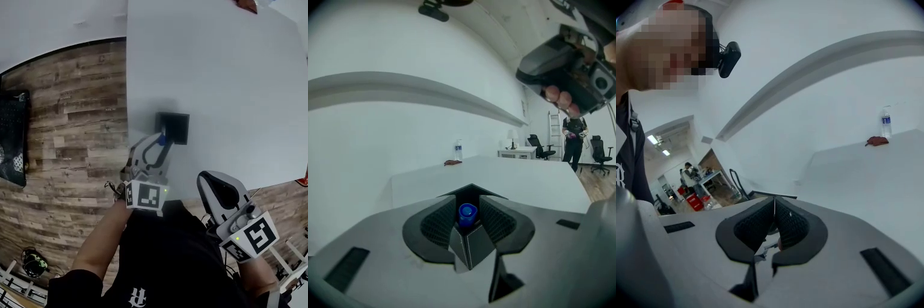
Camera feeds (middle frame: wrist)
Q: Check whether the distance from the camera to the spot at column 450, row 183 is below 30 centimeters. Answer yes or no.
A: No.
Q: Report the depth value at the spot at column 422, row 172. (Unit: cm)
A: 59.6
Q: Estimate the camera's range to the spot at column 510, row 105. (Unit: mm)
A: 1444
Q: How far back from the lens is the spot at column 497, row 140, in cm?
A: 139.4
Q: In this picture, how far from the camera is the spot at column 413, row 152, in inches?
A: 24.4
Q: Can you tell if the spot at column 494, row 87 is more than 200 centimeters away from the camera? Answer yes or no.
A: No.
